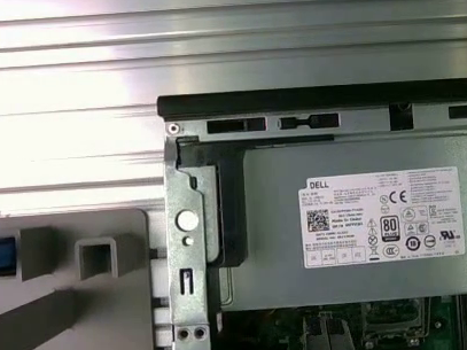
will need to grip the white label @ (x=384, y=216), how wide is it
(A) 6 centimetres
(B) 10 centimetres
(C) 4 centimetres
-> (C)
Longest visible extent of the white label @ (x=384, y=216)?
(A) 8 centimetres
(B) 4 centimetres
-> (A)
Estimate depth: the white label @ (x=384, y=216).
(A) 15 centimetres
(B) 31 centimetres
(C) 11 centimetres
(D) 22 centimetres
-> (D)
